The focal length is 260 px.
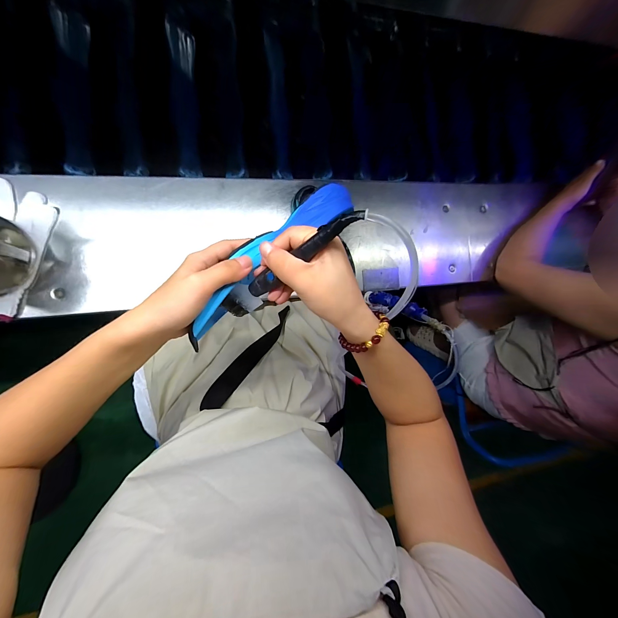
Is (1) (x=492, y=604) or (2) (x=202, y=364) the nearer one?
(1) (x=492, y=604)

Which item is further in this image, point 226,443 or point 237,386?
point 237,386

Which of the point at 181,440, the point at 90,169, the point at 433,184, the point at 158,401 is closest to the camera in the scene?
the point at 181,440

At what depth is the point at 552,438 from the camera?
0.714 meters

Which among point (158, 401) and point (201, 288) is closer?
point (201, 288)

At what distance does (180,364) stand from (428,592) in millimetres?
421

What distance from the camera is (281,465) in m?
0.238

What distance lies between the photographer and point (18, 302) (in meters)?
0.427

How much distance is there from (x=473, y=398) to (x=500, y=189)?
61.4 centimetres

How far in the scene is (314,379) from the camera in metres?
0.417

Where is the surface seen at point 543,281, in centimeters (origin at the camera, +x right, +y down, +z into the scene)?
(53.4, -6.3, 60.0)

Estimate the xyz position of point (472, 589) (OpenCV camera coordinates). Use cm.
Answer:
(10.2, 17.4, 16.4)

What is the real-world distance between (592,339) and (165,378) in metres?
0.794

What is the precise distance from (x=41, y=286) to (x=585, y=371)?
1045mm

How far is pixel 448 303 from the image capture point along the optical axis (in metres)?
0.841

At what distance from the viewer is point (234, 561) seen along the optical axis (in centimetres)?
15.5

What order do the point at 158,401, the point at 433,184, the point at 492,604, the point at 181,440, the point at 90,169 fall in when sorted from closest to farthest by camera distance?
the point at 492,604 → the point at 181,440 → the point at 158,401 → the point at 90,169 → the point at 433,184

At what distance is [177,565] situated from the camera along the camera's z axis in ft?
0.487

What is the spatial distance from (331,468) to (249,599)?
0.122 m

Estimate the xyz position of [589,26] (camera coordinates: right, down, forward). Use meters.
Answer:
(0.525, -0.527, 0.493)

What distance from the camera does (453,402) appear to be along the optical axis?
37.27 inches

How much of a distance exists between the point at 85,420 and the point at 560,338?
83.7 centimetres

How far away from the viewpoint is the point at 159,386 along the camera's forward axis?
0.448m
